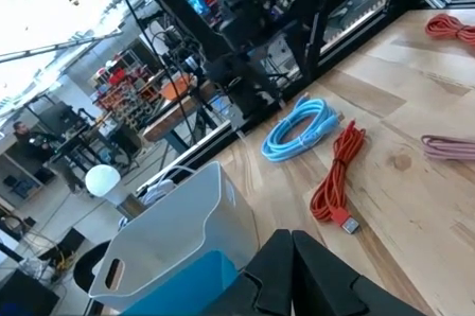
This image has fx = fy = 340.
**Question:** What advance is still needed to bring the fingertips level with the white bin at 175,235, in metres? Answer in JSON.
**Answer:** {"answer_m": 0.351}

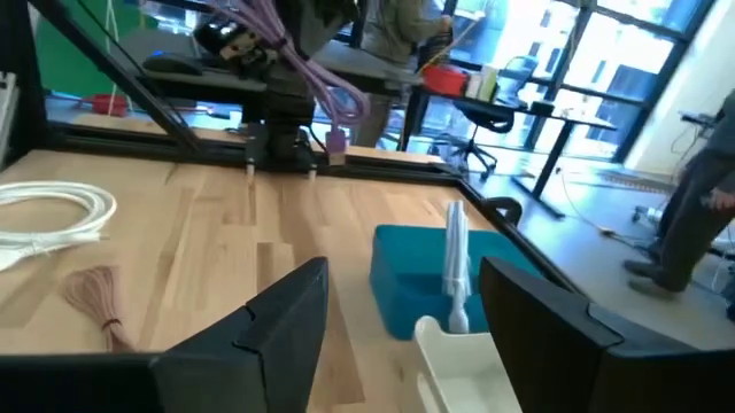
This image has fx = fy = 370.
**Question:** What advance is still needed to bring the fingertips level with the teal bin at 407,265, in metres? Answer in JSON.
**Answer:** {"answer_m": 0.329}

